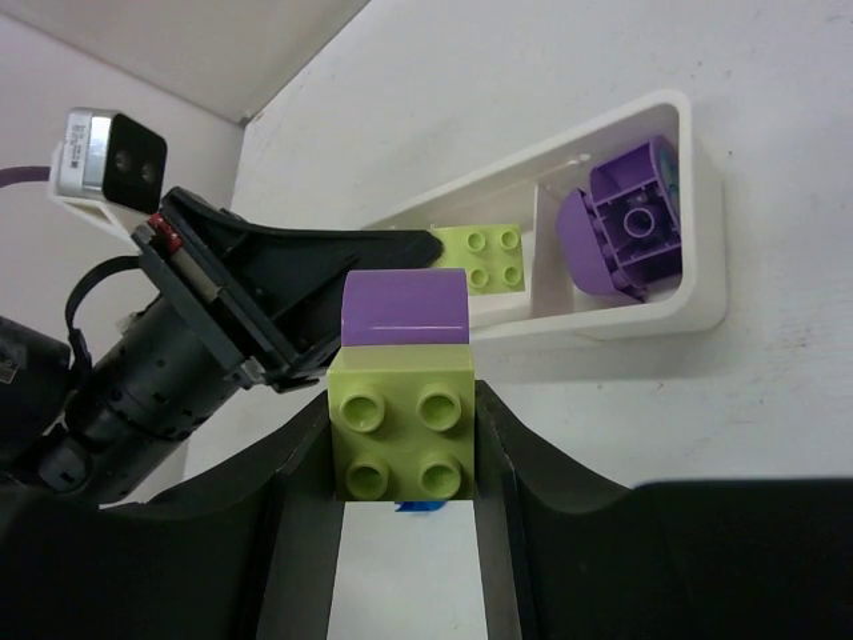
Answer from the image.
Verify: width of the yellow-green brick at (401, 399) > 1 cm? Reply YES or NO.
Answer:
YES
Longest visible extent of the purple brick at (401, 306)? No need to be exact.
Answer:
3 cm
dist the purple brick at (401, 306) to the yellow-green brick at (401, 399)? No need to be exact.
Answer:
3 cm
